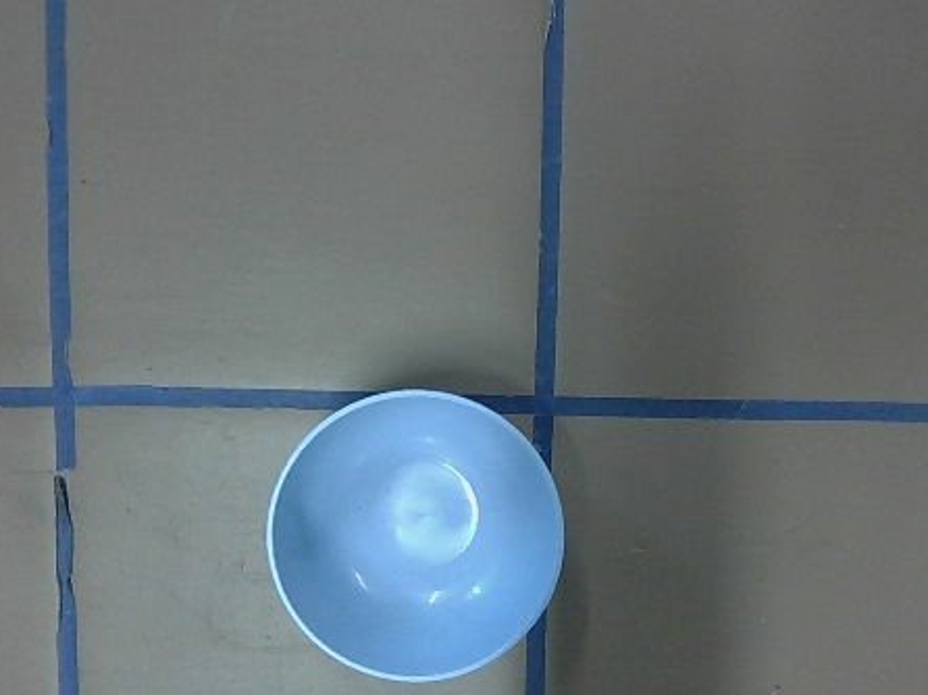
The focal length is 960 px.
The blue bowl measures 0.136 metres across.
